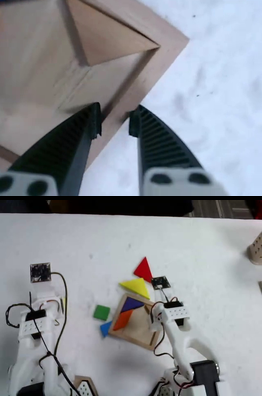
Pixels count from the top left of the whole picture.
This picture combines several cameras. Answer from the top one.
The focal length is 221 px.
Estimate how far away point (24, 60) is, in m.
0.116
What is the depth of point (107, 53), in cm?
10.5
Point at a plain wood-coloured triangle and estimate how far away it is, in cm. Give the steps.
Location: (106, 36)
Edges: (87, 62), (112, 19)
Apparent size = sqrt((112 - 87)**2 + (62 - 19)**2) = 50 px
Real size ~ 2.4 cm
Depth = focal length * real size / apparent size = 221 * 2.4 / 50 = 10.6 cm
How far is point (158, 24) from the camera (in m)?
0.099
